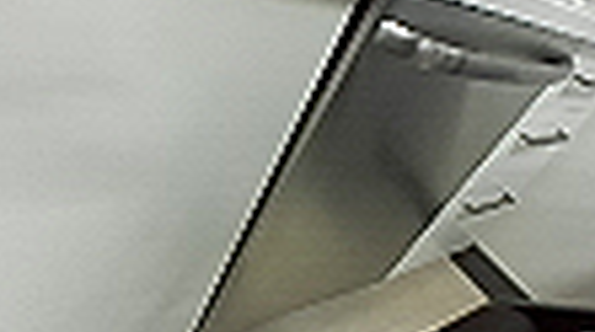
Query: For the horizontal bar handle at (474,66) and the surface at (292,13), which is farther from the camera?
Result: the horizontal bar handle at (474,66)
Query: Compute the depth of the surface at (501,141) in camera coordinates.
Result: about 104.5 cm
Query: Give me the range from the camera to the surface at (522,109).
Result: about 98.2 cm
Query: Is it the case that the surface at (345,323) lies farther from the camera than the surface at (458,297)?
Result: no
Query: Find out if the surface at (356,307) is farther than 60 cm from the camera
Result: yes
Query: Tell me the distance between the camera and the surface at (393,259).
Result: about 124.5 cm
